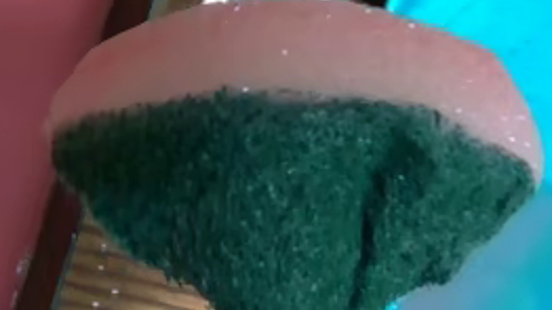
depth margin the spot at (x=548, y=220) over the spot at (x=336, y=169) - 0.173 m
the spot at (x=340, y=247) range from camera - 0.070 m
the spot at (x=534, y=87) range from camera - 0.226 m
